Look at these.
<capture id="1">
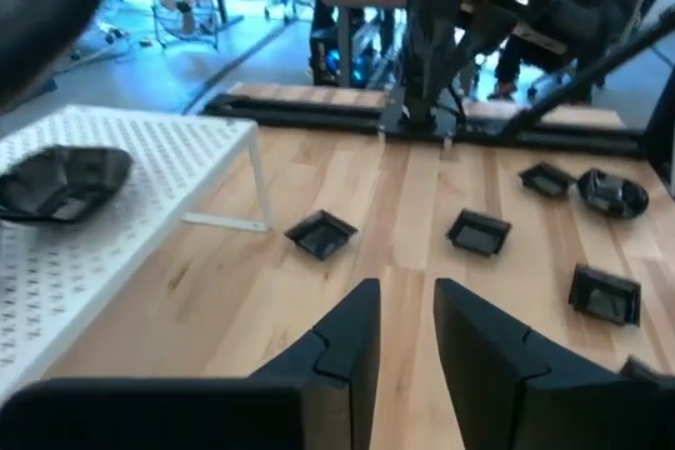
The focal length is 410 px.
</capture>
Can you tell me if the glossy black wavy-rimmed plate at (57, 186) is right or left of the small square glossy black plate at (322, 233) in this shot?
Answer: Left.
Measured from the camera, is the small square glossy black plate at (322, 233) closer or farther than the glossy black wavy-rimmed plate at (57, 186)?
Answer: Farther.
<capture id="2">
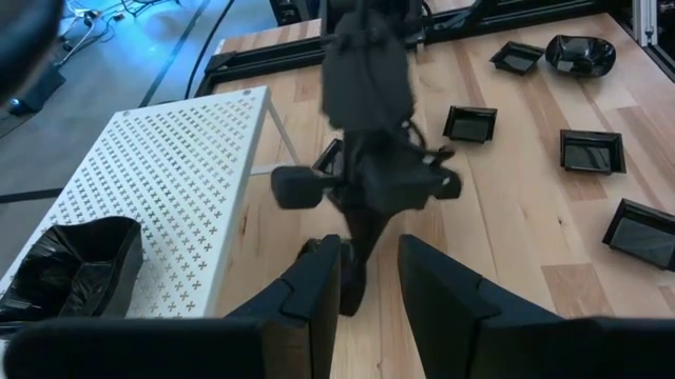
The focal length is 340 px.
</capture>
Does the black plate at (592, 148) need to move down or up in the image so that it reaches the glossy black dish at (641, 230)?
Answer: Down.
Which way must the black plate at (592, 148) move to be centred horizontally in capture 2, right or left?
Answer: Left.
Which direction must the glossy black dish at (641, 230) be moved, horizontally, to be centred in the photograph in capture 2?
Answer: Left.
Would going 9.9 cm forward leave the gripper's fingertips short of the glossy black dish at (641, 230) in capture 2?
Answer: Yep.
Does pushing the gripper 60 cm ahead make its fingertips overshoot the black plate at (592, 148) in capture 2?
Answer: Yep.
